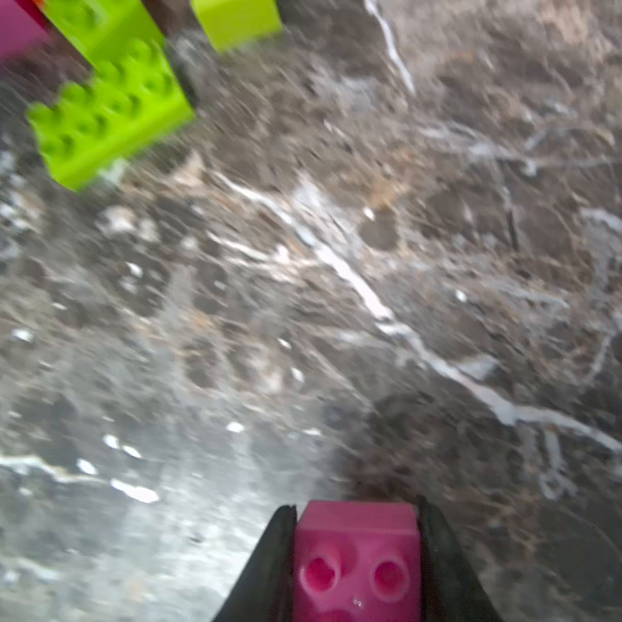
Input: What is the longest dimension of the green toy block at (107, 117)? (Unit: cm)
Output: 6.2 centimeters
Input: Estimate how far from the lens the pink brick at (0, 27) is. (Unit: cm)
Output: 15.7 centimeters
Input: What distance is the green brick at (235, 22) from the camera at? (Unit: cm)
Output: 14.5 centimeters
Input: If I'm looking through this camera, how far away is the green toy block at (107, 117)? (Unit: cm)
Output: 14.4 centimeters
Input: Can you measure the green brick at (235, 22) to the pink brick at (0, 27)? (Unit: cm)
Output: 11.1 centimeters
